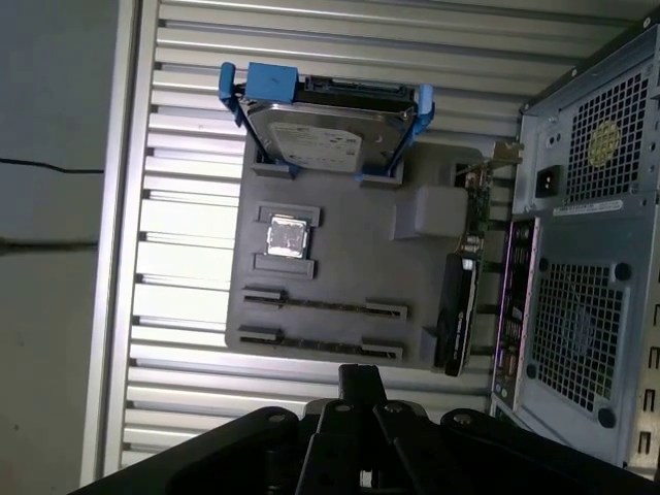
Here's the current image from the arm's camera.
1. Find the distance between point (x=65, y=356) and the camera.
115.9 cm
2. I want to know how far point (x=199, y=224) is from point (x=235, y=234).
3.7 cm
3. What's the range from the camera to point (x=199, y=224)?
37.5 cm
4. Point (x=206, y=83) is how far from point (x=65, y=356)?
111.6 cm
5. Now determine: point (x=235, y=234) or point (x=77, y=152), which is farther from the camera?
point (x=77, y=152)
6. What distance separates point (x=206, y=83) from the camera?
37.4 cm
